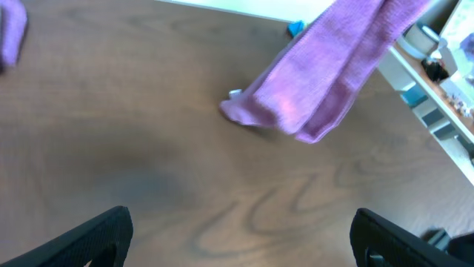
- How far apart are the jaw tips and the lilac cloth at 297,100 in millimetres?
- ~269 mm
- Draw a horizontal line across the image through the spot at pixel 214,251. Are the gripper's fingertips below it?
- no
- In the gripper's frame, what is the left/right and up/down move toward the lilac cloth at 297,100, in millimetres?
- 82 mm to the right, 35 mm down
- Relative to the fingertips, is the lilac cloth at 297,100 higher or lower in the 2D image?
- higher
